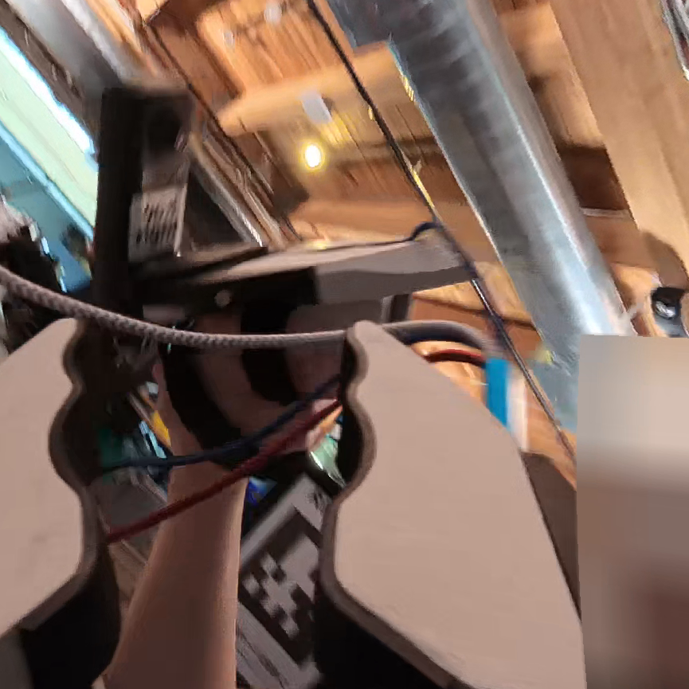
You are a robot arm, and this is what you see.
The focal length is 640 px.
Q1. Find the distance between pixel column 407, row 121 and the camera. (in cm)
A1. 468.1 cm or so.

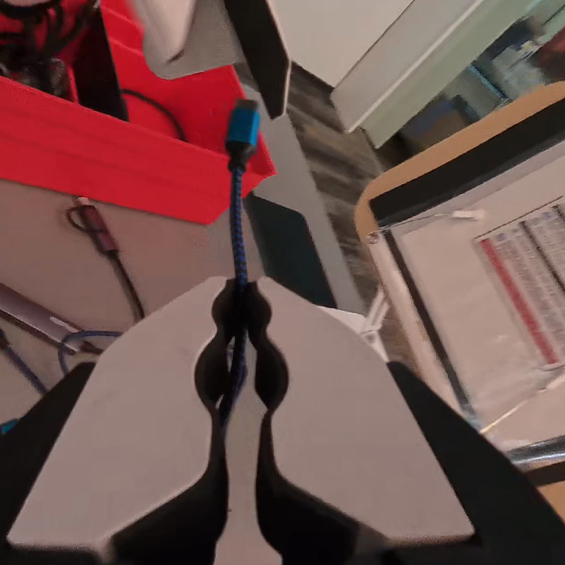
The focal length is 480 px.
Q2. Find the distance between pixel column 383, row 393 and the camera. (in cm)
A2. 8.9 cm or so.

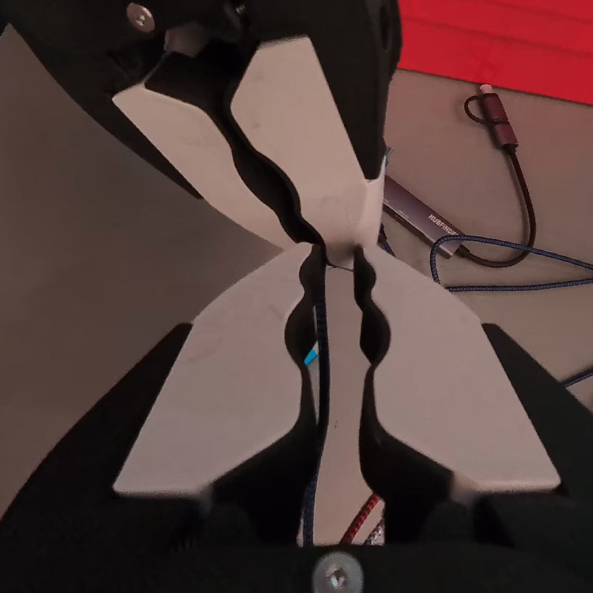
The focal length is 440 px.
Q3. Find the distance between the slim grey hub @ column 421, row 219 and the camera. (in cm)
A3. 29.4 cm or so.

